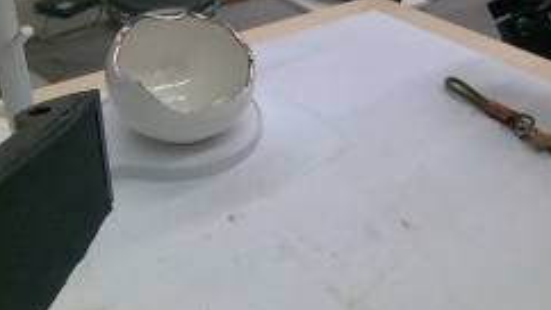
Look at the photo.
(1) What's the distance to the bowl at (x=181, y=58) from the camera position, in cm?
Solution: 50.1 cm
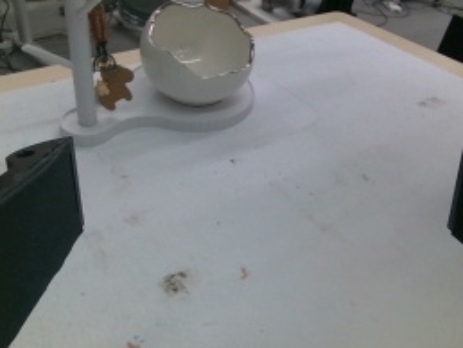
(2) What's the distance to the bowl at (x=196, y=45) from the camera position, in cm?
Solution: 50.8 cm
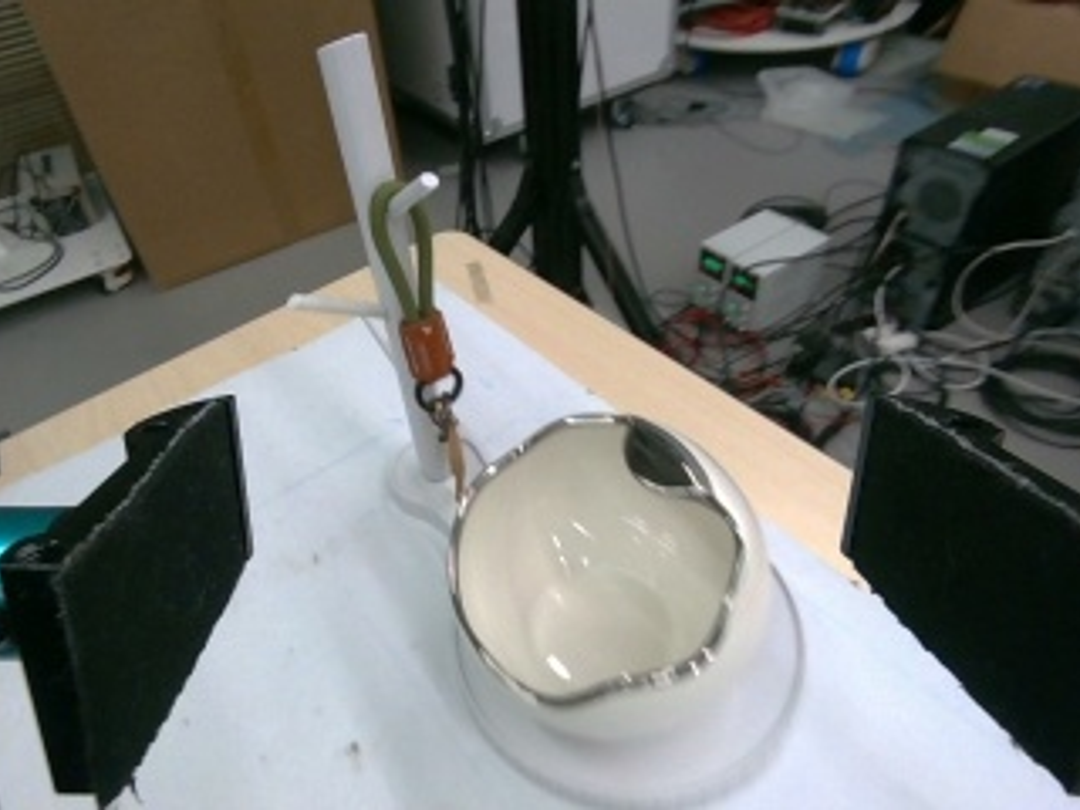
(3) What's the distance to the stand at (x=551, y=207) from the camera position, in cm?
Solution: 144.1 cm
